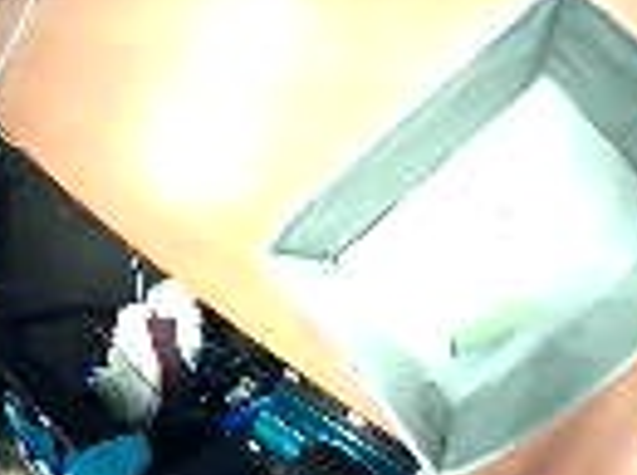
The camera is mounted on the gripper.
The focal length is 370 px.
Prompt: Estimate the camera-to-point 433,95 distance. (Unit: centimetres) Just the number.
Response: 26.1

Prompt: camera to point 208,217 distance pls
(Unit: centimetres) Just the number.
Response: 52.8

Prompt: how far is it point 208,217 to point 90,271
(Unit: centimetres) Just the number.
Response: 180.0

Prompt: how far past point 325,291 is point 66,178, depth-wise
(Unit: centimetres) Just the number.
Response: 37.6

